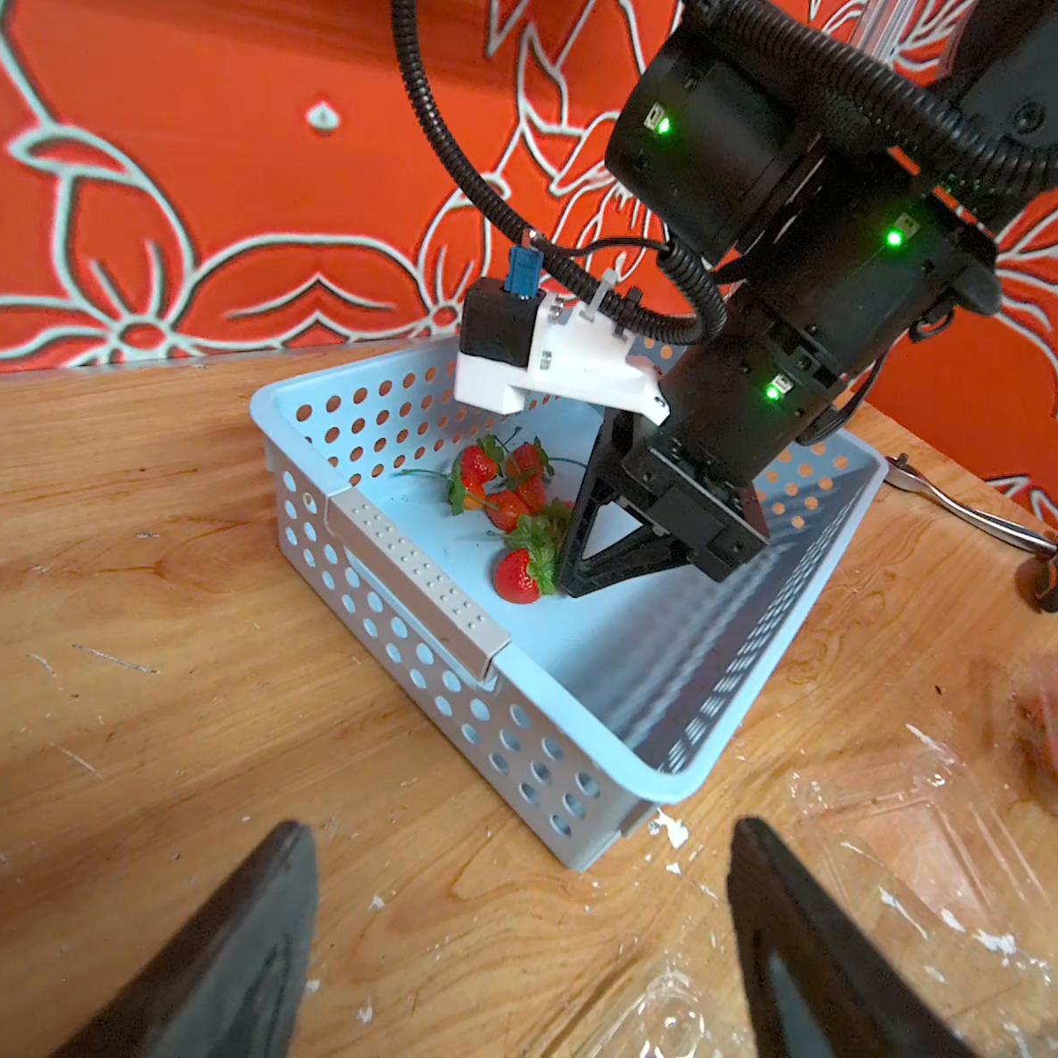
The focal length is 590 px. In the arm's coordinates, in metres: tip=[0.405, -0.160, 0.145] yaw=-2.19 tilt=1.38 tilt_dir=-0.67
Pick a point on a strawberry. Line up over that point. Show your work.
Strawberry: pixel (515, 582)
Where the gripper would land: (415, 1056)
Error right in the image ≈ 0.024 m
Error up in the image ≈ 0.171 m
Image right, in the arm's axes = (cos(yaw), sin(yaw)) = (cos(-2.19), sin(-2.19)) = (-0.580, -0.814)
Image up, in the arm's axes = (-sin(yaw), cos(yaw)) = (0.814, -0.580)
Move = error right · image right + error up · image up = 0.024 · (-0.580, -0.814) + 0.171 · (0.814, -0.580) = (0.125, -0.119) m
Target = tip + move = (0.405, -0.160) + (0.125, -0.119) = (0.530, -0.279) m
Distance to move = √(0.125² + (-0.119)²) = 0.173 m
Already lined up (within 0.02 m)? 0.173 ≥ 0.02, so no
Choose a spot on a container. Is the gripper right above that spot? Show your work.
Container: pixel (638, 674)
Where the gripper would land: (415, 1056)
Error right in the image ≈ 0.089 m
Error up in the image ≈ 0.140 m
Image right, in the arm's axes = (cos(yaw), sin(yaw)) = (cos(-2.19), sin(-2.19)) = (-0.580, -0.814)
Image up, in the arm's axes = (-sin(yaw), cos(yaw)) = (0.814, -0.580)
Move = error right · image right + error up · image up = 0.089 · (-0.580, -0.814) + 0.140 · (0.814, -0.580) = (0.062, -0.154) m
Target = tip + move = (0.405, -0.160) + (0.062, -0.154) = (0.467, -0.314) m
Distance to move = √(0.062² + (-0.154)²) = 0.166 m
Lined up (within 0.02 m)? 0.166 ≥ 0.02, so no
